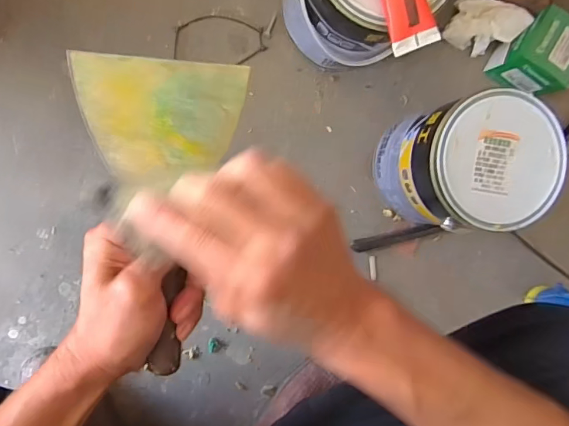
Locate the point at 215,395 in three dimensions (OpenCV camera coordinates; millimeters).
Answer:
(-97, 258, 604)

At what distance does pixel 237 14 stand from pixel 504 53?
0.377 metres

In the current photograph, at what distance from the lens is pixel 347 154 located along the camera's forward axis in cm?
62.2

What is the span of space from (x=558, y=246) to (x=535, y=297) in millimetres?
97

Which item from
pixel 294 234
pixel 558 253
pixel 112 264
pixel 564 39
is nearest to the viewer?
pixel 294 234

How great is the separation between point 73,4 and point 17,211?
27.4 cm

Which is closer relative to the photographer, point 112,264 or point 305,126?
point 112,264

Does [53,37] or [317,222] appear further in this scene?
[53,37]

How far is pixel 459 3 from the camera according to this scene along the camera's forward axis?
610 mm

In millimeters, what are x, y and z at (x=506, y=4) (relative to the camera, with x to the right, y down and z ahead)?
(290, -274, 594)

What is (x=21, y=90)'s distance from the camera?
1.713 ft

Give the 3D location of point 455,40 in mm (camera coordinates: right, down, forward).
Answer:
(238, -243, 629)

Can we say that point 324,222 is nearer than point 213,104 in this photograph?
Yes

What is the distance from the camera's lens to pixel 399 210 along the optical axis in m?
0.640

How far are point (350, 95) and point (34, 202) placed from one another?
1.479 feet

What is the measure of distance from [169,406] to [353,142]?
1.482 feet

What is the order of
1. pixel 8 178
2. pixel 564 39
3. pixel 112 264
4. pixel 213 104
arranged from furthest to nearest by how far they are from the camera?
pixel 564 39
pixel 8 178
pixel 213 104
pixel 112 264

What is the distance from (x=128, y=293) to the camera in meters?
0.254

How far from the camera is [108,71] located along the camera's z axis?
0.916 ft

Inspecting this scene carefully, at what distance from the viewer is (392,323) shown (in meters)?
0.274

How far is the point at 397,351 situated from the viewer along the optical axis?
0.267 metres

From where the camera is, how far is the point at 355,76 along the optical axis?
1.999 ft

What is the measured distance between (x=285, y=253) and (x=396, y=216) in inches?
17.47
